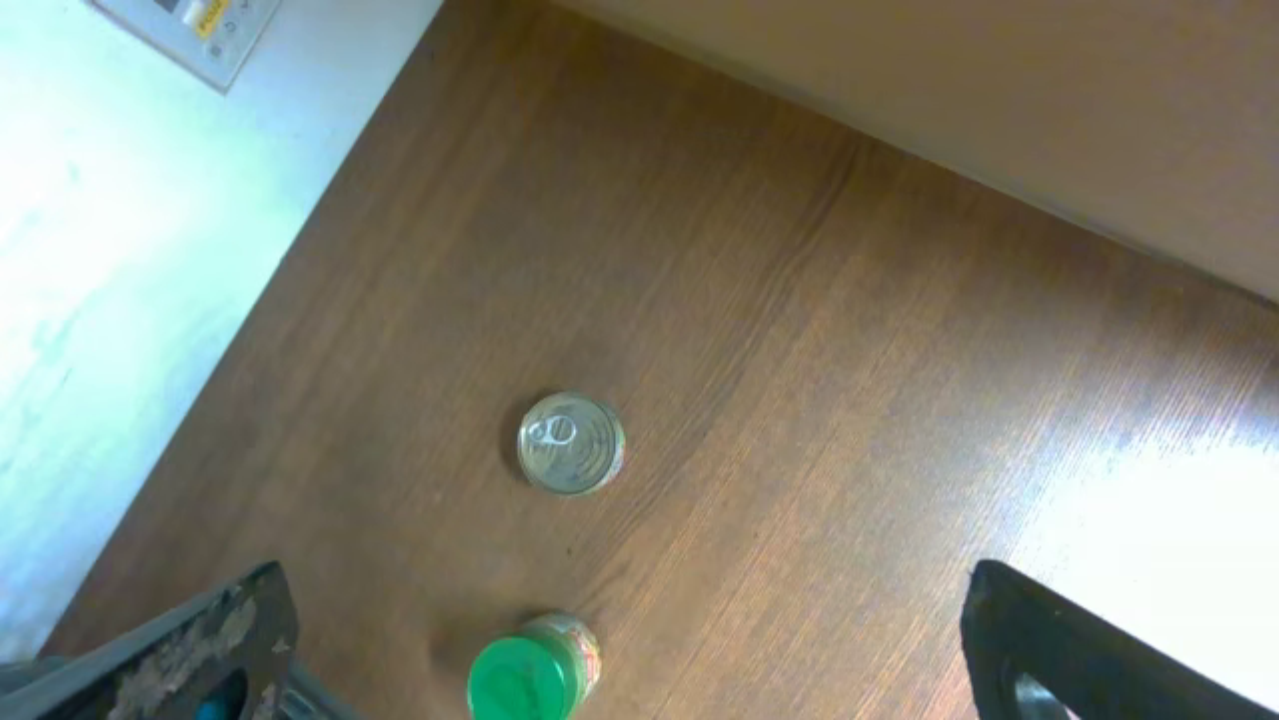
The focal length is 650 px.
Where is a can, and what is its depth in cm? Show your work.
Pixel: (570, 441)
Endpoints: (518, 444), (624, 444)
Span in the image = 624 - 518 = 106 px
Actual span ≈ 7.9 cm
Depth = focal length * actual span / span in the image = 650 * 7.9 / 106 = 48.4 cm
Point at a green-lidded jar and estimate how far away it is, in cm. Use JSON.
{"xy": [534, 671], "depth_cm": 39.9}
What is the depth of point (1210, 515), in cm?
40.8
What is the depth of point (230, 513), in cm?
56.6
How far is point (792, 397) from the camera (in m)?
0.477
